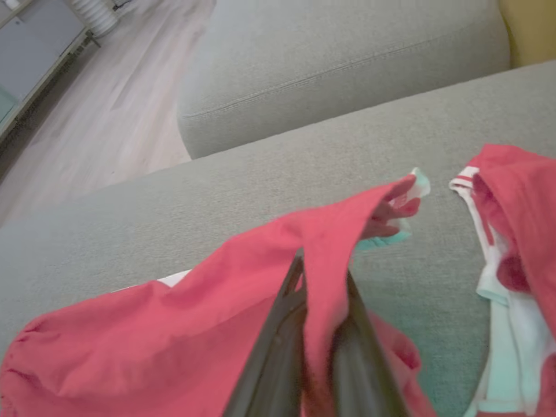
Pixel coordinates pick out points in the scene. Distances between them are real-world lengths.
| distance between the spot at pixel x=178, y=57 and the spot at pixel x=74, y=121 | 0.75 m |
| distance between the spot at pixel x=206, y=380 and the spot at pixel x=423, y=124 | 0.26 m |
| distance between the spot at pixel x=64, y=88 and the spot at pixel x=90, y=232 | 2.66 m |
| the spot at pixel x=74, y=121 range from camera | 1.88 m |
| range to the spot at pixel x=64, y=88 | 2.42 m |
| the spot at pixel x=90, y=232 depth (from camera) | 0.37 m |
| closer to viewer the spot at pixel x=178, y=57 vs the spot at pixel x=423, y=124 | The spot at pixel x=423, y=124 |
